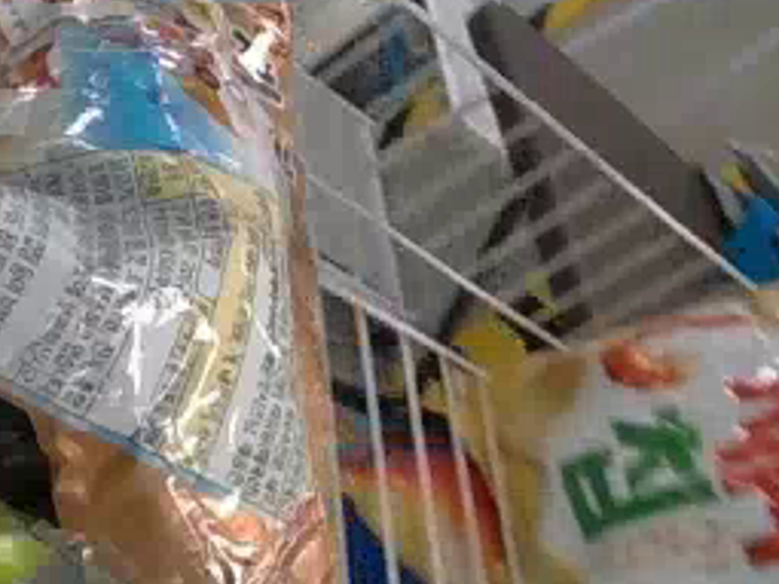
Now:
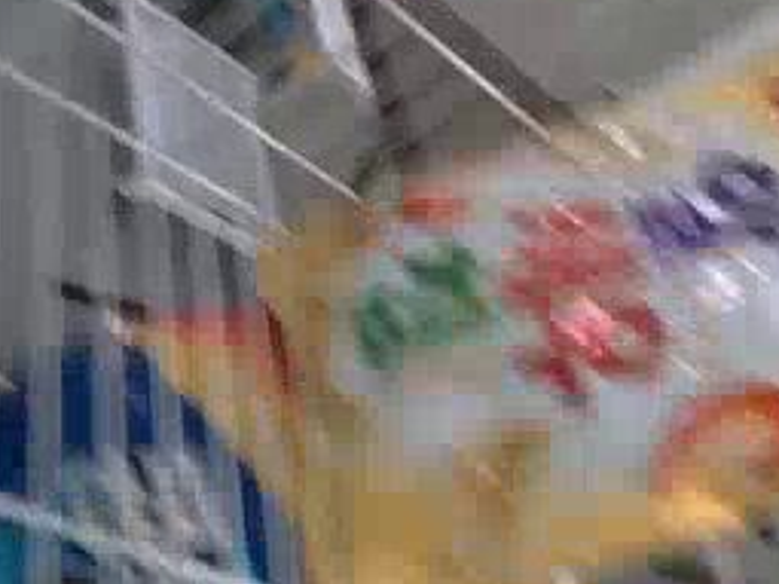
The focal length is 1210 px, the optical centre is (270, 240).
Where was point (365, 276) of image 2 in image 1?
[574, 437]
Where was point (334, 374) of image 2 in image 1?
[548, 538]
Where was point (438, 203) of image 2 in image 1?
[648, 363]
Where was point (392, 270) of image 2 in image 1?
[603, 433]
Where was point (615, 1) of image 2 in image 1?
[750, 60]
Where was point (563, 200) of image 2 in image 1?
out of view
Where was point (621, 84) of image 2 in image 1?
[755, 145]
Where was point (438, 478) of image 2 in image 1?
out of view
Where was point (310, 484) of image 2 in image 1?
out of view
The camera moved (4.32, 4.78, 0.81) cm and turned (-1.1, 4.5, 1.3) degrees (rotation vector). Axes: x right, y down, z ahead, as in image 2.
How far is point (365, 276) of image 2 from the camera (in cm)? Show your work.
In image 1: (574, 437)
Lens distortion: small
Corrected for the turn = (574, 437) rotated by (1.1, -4.5, -1.3) degrees = (478, 404)
Disparity in y = 404 - 276 = 128 px
Pixels from centre = 404 - 240 = 164 px
Depth = (focal length * move down - pixels from centre * move ahead) / disparity = (1210 * 4.78 - 164 * 0.81) / 128 = (5783.8 - 132.84) / 128 = 5650.96 / 128 = 44.1 cm
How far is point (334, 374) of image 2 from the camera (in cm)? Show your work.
In image 1: (548, 538)
Lens distortion: small
Corrected for the turn = (548, 538) rotated by (1.1, -4.5, -1.3) degrees = (455, 504)
Disparity in y = 504 - 374 = 130 px
Pixels from centre = 504 - 240 = 264 px
Depth = (focal length * move down - pixels from centre * move ahead) / disparity = (1210 * 4.78 - 264 * 0.81) / 130 = (5783.8 - 213.84) / 130 = 5569.96 / 130 = 42.8 cm
